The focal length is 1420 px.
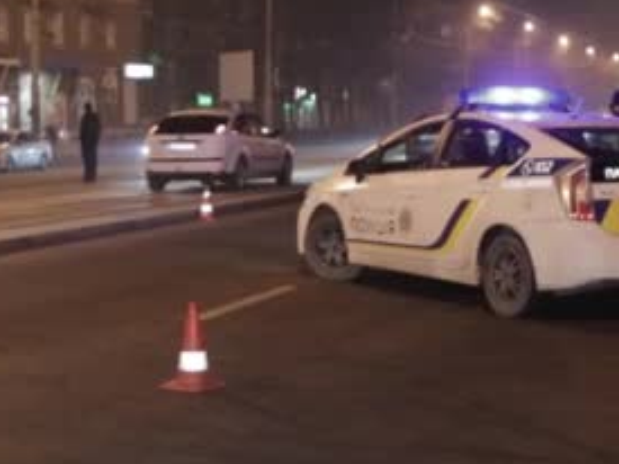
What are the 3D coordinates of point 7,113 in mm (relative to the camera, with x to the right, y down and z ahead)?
(-13967, -5467, 64946)

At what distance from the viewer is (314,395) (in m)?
8.41

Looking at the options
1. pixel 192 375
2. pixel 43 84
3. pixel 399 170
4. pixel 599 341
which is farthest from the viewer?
pixel 43 84

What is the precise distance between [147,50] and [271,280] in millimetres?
64701

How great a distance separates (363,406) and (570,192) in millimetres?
3344

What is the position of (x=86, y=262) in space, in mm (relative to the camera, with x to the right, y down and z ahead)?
(-2491, 342, 15776)

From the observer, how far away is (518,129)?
11.3 meters

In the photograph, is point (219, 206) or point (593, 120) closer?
point (593, 120)

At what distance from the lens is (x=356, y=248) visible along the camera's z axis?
43.0 ft

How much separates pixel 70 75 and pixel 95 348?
60709mm

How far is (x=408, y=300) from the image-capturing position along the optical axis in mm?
12500

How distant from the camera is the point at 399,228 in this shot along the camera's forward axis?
1243cm

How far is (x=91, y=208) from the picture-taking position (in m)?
23.8

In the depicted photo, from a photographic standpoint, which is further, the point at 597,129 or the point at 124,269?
the point at 124,269

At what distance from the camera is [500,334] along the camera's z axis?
10.7 m

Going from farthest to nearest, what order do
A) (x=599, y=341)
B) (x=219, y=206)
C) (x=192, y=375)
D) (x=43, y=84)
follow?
(x=43, y=84) > (x=219, y=206) > (x=599, y=341) > (x=192, y=375)

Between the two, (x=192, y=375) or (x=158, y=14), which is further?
(x=158, y=14)

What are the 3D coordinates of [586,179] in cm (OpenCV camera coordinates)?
(206, -40, 1069)

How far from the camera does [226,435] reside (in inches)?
288

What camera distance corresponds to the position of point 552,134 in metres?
11.2

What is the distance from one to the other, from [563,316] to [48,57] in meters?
57.6

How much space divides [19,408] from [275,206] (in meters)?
17.6

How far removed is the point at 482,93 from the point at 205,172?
10.4 m
